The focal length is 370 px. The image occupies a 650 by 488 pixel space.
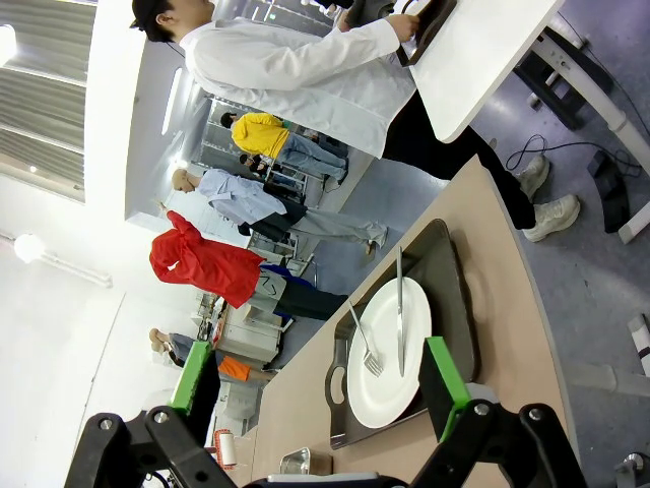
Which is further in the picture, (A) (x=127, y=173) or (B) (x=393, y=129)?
(A) (x=127, y=173)

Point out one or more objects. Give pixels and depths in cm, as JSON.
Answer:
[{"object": "plate", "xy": [388, 356], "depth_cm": 59.6}]

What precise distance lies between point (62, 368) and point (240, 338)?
8.123ft

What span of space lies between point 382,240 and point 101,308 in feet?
12.96

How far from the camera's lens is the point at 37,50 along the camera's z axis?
9.822ft

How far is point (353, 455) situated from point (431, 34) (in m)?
1.05

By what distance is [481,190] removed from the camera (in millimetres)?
524

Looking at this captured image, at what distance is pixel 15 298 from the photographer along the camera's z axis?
147.25 inches

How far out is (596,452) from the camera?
2.706 feet

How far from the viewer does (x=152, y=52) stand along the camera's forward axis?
311.9 centimetres

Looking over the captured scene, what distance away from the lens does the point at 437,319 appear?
1.703ft

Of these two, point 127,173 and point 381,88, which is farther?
point 127,173

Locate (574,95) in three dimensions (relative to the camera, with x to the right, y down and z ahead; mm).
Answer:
(1105, -690, 1265)

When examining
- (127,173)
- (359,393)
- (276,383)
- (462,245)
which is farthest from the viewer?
(127,173)

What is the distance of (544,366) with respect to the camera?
12.71 inches

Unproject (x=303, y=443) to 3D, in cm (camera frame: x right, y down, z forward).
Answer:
(-5.6, 47.8, 82.4)

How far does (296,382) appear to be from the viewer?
1.02 m

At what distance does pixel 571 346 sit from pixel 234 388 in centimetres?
469.1
